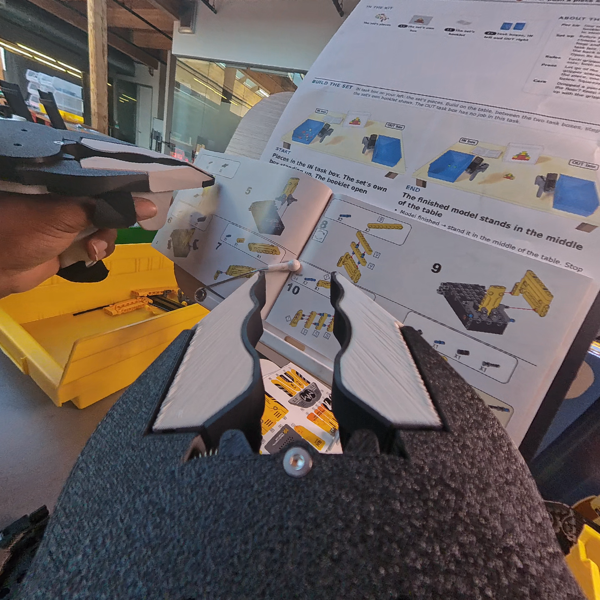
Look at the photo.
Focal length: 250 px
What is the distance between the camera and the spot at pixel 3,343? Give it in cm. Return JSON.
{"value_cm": 27.4}
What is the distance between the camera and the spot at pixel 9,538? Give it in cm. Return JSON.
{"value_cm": 15.9}
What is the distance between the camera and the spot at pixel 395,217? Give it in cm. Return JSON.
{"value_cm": 19.9}
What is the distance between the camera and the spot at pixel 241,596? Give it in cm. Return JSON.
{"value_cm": 3.7}
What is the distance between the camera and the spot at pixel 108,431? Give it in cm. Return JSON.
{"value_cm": 6.1}
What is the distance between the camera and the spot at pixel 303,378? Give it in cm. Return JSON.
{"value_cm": 41.3}
